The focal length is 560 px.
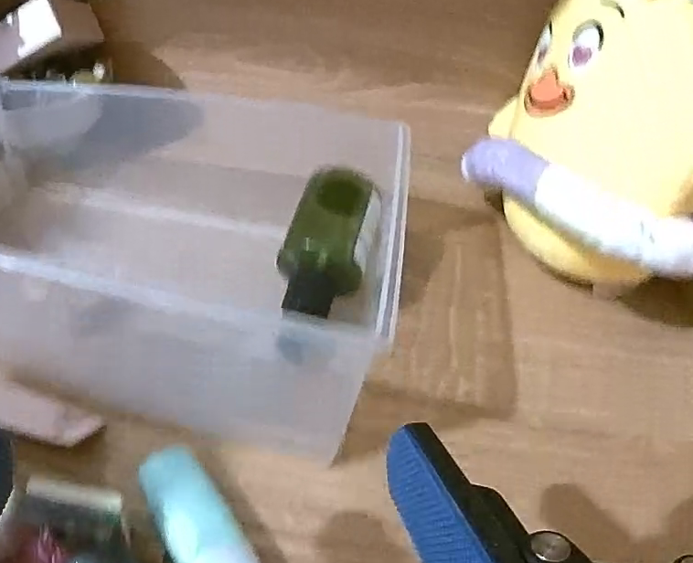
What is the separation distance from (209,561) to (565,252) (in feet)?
0.746

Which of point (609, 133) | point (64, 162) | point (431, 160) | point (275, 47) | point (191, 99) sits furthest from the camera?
point (431, 160)

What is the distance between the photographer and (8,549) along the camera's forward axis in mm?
144

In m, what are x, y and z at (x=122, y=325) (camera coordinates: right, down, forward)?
(-0.074, 0.015, 0.177)

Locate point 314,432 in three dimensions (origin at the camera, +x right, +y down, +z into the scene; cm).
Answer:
(-1.0, 5.4, 20.0)

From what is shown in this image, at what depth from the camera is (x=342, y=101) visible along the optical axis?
0.408m

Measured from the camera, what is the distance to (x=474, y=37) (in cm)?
36.9

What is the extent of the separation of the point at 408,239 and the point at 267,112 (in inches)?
4.42

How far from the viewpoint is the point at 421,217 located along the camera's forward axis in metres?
0.360

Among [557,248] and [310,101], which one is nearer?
[557,248]

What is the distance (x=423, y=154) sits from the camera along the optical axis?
426mm

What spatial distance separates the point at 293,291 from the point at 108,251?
115mm

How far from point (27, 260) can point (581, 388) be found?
25.2 cm

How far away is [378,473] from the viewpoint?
21.3 cm

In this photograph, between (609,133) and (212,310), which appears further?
(609,133)

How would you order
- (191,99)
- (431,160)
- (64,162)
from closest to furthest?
(191,99), (64,162), (431,160)

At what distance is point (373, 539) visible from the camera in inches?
7.50

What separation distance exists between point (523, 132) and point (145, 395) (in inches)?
9.30

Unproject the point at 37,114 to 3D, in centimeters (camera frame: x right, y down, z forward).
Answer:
(-18.7, -10.6, 30.1)

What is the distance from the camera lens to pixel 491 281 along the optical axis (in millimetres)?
319

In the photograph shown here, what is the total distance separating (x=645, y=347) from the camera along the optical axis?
29.2 cm

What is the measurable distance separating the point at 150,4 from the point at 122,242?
19.9 cm

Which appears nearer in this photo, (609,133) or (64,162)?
(609,133)
